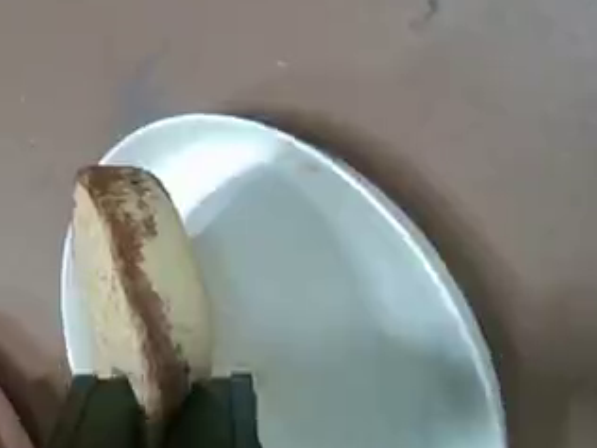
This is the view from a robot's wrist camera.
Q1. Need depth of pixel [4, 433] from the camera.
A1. 33.3 cm.

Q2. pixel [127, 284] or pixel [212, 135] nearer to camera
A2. Pixel [127, 284].

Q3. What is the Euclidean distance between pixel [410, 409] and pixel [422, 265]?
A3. 4.5 cm.

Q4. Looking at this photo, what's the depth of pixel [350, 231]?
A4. 21.2 cm.

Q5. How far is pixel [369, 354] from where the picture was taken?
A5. 22.1 cm.

